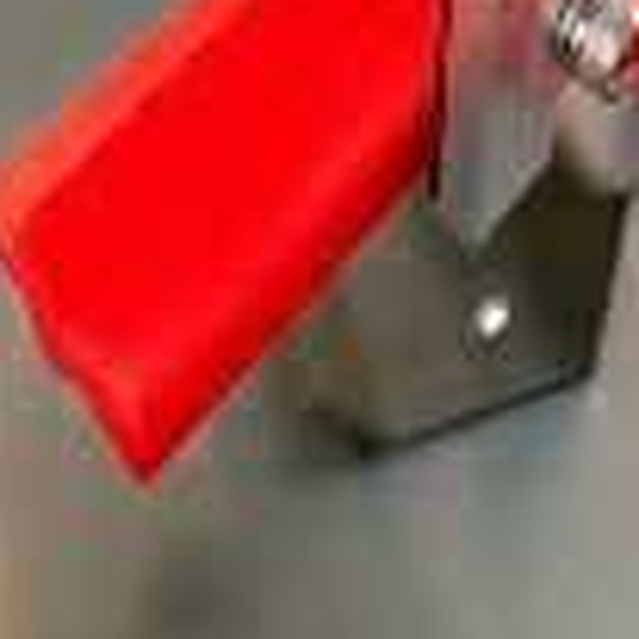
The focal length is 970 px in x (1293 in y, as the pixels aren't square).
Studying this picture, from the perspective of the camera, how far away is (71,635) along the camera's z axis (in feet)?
1.019

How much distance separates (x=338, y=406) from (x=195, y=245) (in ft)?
0.644

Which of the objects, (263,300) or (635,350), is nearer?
(263,300)

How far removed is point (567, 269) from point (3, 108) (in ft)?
0.819

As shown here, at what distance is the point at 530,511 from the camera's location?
0.322 metres

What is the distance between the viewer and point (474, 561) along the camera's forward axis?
1.032 feet

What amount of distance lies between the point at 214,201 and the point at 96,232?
0.015 meters

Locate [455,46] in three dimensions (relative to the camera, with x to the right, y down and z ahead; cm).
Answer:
(1.6, -2.4, 11.3)

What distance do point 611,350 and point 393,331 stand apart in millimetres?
79

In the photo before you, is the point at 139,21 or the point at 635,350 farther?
the point at 139,21

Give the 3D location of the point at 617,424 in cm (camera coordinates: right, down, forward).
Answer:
(10.3, 2.7, 33.5)

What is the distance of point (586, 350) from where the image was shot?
335 millimetres

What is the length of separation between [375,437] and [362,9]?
0.204 metres

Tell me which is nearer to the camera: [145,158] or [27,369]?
[145,158]

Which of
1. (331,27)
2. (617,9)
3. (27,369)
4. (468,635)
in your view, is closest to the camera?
(617,9)

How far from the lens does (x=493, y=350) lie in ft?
1.123

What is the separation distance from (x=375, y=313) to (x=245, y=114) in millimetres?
233

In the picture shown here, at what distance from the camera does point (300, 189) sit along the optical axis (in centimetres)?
12.1

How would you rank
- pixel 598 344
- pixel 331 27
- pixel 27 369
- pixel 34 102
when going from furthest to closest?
pixel 34 102 > pixel 27 369 > pixel 598 344 > pixel 331 27

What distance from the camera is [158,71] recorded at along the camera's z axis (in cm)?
11.7

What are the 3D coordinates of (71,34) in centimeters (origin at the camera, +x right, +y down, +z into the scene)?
(-11.4, -9.9, 44.5)

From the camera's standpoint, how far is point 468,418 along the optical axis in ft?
1.100

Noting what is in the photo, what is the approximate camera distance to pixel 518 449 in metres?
0.333
